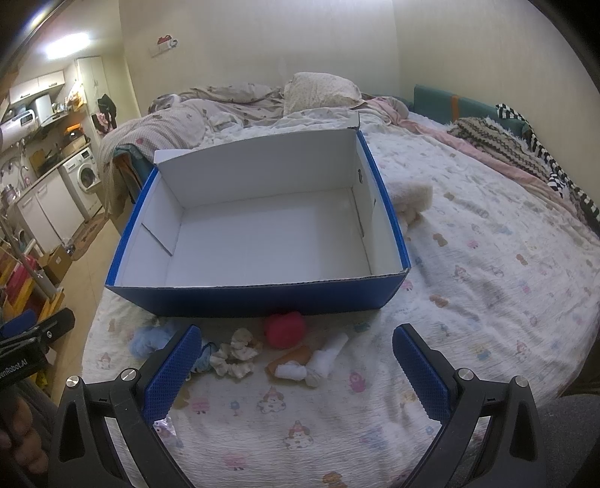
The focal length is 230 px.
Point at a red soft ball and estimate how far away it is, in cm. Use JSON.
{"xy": [284, 329], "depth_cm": 24.8}
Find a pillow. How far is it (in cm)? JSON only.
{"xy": [318, 89], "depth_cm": 97.7}
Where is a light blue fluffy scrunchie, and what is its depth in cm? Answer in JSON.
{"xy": [149, 338], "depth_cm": 21.9}
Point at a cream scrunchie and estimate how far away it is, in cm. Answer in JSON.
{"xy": [234, 353], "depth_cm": 22.8}
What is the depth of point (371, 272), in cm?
30.3
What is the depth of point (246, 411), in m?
0.20
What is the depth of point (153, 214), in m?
0.31
